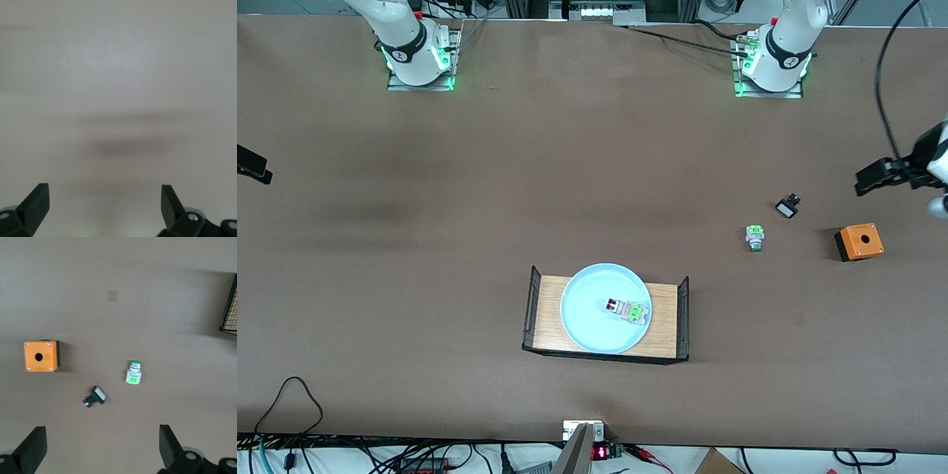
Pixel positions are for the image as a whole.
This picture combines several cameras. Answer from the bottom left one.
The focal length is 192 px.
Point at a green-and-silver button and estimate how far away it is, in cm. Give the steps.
Location: (133, 372)
Endpoints: (132, 383), (136, 360)
Span in the image = √((136 - 132)² + (383 - 360)²) = 23 px
Real span ≈ 6.7 cm
Distance from the camera = focal length · real span / span in the image = 192 · 6.7 / 23 = 55.9 cm
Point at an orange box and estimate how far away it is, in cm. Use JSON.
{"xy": [42, 356], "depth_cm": 49.8}
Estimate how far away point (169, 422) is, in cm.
58.8
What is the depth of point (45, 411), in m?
0.583
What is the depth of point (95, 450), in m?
0.608
